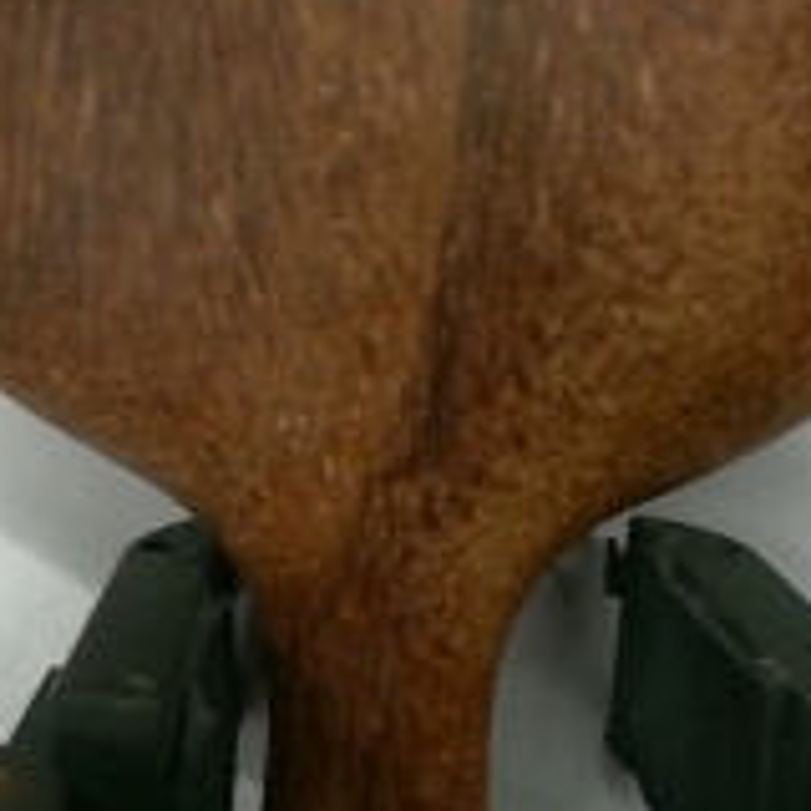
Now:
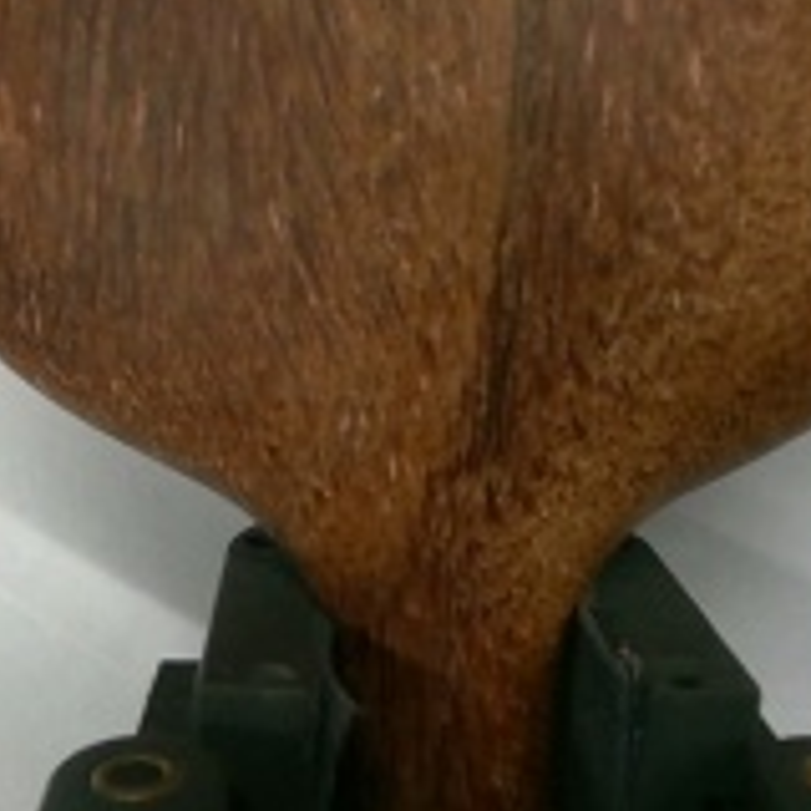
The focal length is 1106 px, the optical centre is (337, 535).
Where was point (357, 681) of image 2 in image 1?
[287, 685]
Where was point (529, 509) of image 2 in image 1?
[466, 517]
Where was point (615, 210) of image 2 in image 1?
[562, 220]
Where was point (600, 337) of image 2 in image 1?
[543, 347]
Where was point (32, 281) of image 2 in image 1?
out of view
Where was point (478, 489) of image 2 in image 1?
[415, 494]
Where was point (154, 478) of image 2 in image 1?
[111, 477]
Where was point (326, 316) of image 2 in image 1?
[275, 304]
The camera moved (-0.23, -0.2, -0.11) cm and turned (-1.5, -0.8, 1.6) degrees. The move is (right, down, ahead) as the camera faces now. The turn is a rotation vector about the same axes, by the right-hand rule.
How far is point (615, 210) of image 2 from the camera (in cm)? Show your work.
Same point in image 1: (562, 220)
Lens distortion: small
Corrected for the turn = (562, 220) rotated by (1.5, 0.8, -1.6) degrees = (571, 181)
Parallax in x = 571 - 615 = -44 px
Pixels from centre = 571 - 337 = 234 px
Depth = (focal length * move right - pixels from centre * move ahead) / parallax = (1106 * (-0.23) - 234 * (-0.11)) / (-44) = (-254.38 - (-25.74)) / (-44) = -228.64 / (-44) = 5.2 cm
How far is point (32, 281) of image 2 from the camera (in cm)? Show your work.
Same point in image 1: out of view, so can't triangulate
Depth ~ 6.6 cm
